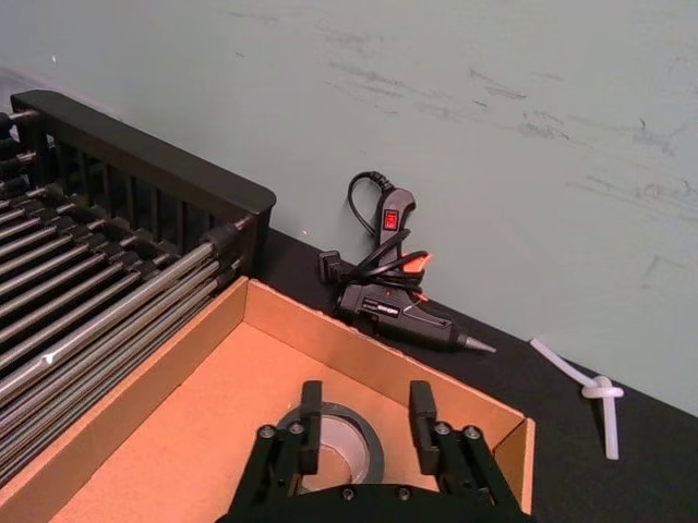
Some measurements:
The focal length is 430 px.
From the look of it, the glue gun at (396, 292) is 32cm from the camera.
In this image, the depth of the surface at (94, 65) is roughly 40cm.
As the crow flies, the glue gun at (396, 292) to the surface at (94, 65) is 35cm.
Looking through the camera, the surface at (564, 65) is about 25cm away.
The segment joining the surface at (613, 464) and the surface at (323, 376) has a length of 20cm.
Measured from the camera, the surface at (295, 353) is 29cm away.
The image puts the surface at (81, 282) at a depth of 29cm.
The distance from the camera to the surface at (516, 305) is 35cm.
